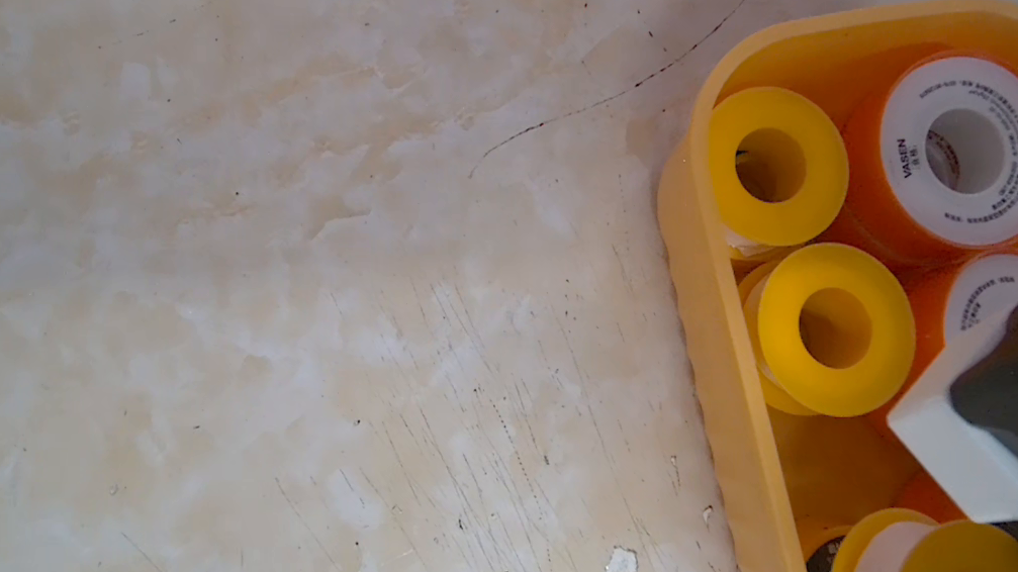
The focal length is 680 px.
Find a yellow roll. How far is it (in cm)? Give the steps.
Location: (775, 150)
Edge pixels: (757, 88), (799, 243)
Size in pixels = √((799 - 757)² + (243 - 88)²) = 161 px
Physical size ≈ 5.6 cm
Distance = focal length · physical size / size in pixels = 680 · 5.6 / 161 = 23.7 cm
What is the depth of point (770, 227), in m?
0.245
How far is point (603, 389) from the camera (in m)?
0.274
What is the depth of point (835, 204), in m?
0.247
